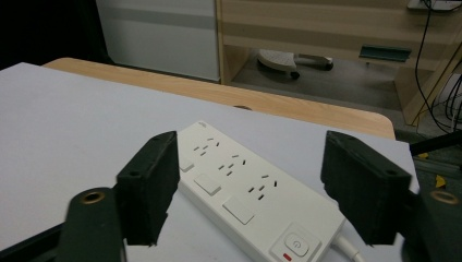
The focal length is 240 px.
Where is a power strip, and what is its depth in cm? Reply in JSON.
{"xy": [279, 221], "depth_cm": 21.2}
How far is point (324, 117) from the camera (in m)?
0.410
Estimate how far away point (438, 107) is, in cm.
141.1
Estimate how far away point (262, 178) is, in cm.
25.0
